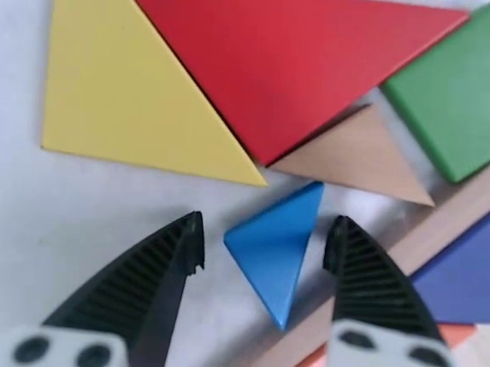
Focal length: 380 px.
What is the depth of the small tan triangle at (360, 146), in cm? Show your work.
Actual span ~ 2.3 cm
Endpoints: (351, 187), (370, 105)
Span in the image = sqrt((370 - 351)**2 + (187 - 105)**2) = 84 px
Depth = focal length * actual span / span in the image = 380 * 2.3 / 84 = 10.4 cm
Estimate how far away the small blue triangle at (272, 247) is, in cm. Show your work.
Actual span ~ 2.4 cm
Endpoints: (224, 234), (303, 256)
Span in the image = sqrt((303 - 224)**2 + (256 - 234)**2) = 82 px
Depth = focal length * actual span / span in the image = 380 * 2.4 / 82 = 11.1 cm
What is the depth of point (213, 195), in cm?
11.8
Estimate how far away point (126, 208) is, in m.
0.12
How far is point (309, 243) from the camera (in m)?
0.12
